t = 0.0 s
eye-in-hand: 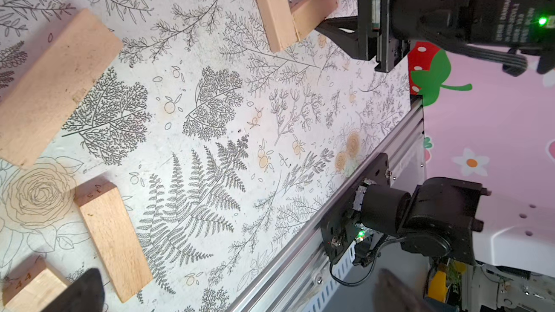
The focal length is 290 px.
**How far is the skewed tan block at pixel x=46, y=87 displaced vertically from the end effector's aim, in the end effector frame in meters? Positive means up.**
0.030

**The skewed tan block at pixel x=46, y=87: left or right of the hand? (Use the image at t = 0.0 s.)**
left

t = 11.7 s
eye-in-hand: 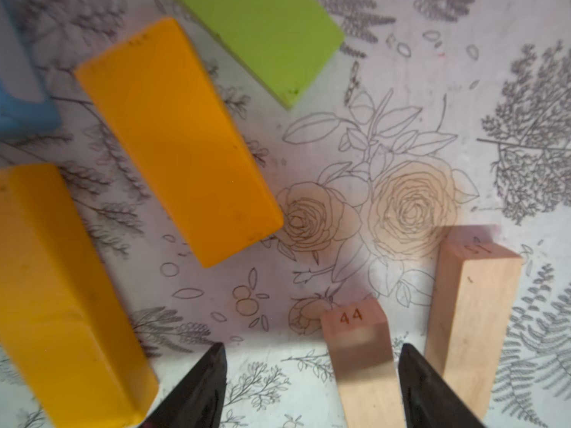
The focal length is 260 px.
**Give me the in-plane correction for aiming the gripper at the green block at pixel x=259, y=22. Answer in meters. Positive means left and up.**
(0.015, 0.099)

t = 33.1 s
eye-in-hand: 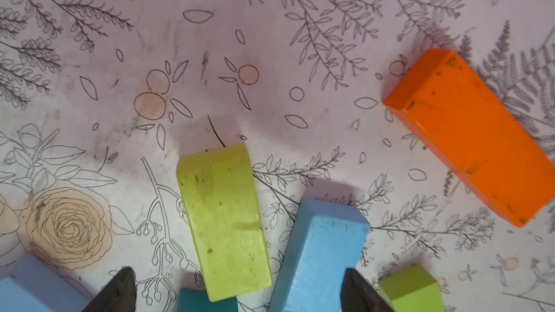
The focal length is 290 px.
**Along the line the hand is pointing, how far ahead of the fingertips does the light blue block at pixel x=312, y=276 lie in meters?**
0.022

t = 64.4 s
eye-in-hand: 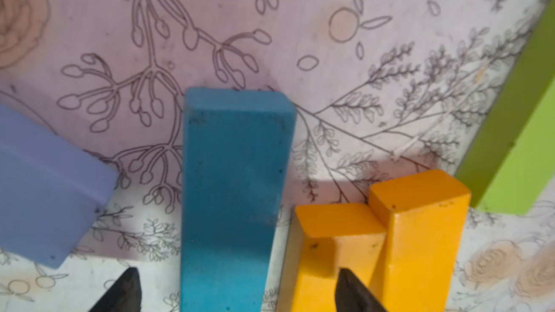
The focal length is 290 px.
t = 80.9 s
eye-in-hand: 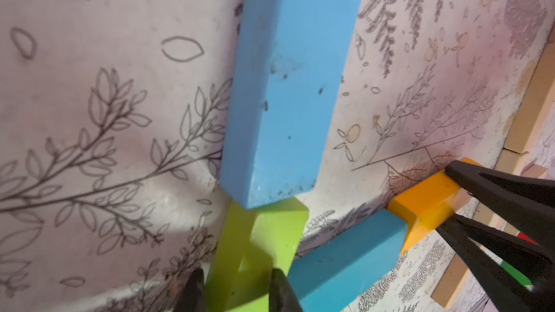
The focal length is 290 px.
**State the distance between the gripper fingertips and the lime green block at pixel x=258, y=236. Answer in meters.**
0.022

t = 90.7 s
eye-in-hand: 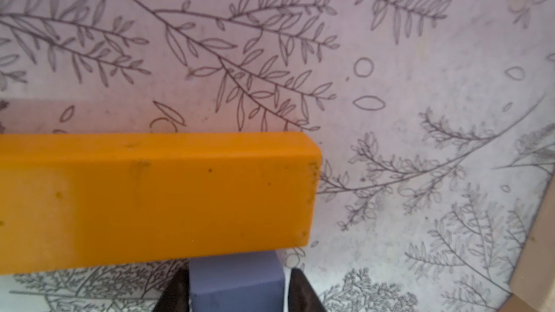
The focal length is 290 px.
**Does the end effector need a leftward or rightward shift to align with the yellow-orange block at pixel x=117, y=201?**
left

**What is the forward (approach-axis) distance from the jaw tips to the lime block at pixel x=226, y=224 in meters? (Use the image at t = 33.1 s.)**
0.024

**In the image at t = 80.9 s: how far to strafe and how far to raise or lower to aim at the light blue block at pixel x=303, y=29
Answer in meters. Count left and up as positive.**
(-0.014, 0.075)

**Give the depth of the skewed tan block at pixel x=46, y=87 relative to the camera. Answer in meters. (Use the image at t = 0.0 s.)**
0.161

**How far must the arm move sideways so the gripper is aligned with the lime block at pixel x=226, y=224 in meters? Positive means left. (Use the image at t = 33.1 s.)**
0.006

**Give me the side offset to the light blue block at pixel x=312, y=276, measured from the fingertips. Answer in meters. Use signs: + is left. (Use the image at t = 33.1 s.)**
-0.032

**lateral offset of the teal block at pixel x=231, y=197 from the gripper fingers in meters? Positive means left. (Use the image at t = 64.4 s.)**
0.003

